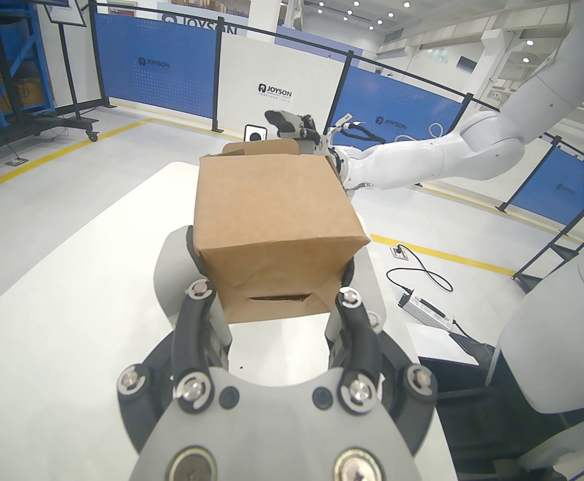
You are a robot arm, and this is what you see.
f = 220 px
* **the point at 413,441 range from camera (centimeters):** 5.7
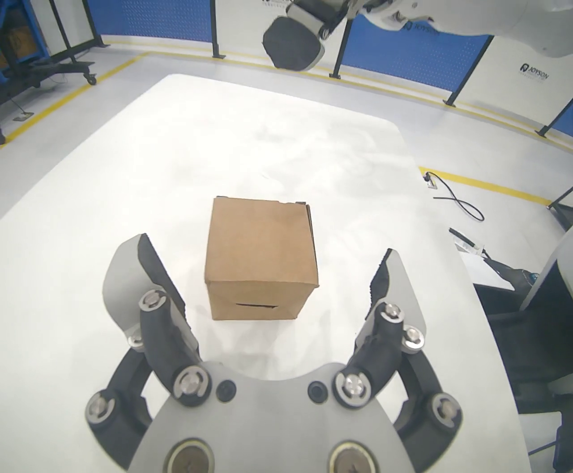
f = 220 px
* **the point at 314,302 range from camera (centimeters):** 22.4
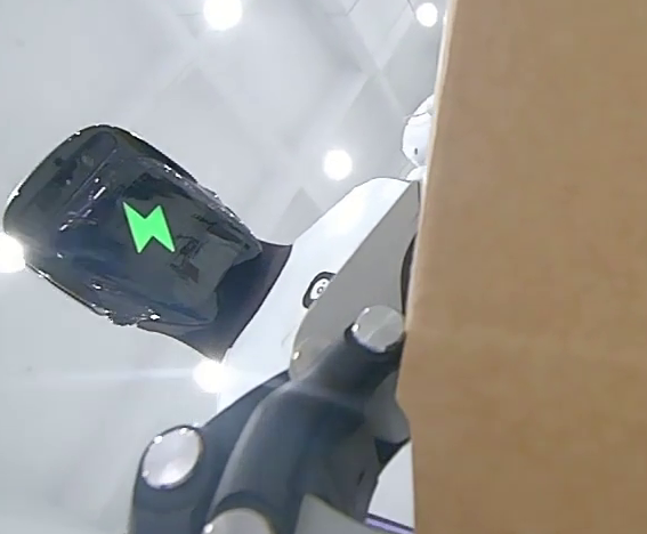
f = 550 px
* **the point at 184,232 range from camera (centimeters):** 56.6
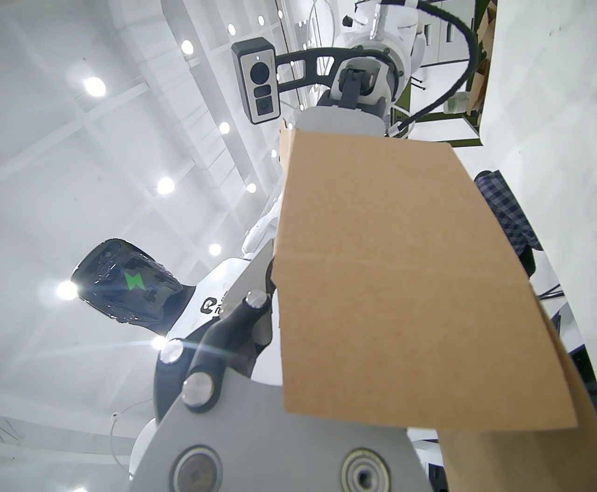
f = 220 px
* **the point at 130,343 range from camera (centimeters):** 306.9
